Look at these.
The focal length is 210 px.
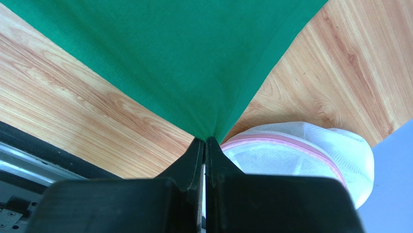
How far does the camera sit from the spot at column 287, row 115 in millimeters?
230
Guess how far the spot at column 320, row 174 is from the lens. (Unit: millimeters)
202
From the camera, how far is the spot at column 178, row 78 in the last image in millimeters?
184
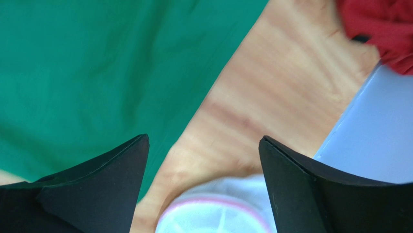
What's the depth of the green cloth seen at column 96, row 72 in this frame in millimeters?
213
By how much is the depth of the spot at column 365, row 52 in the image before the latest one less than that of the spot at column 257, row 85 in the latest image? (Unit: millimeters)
63
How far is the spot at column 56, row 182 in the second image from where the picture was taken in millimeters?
70
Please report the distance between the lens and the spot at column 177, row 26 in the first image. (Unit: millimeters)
166
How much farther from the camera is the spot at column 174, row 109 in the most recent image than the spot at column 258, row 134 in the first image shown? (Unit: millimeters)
43
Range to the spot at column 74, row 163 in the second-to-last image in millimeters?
227
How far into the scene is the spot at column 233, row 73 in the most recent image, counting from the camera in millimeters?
258
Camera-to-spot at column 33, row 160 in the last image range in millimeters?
217
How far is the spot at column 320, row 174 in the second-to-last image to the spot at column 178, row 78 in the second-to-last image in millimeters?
164
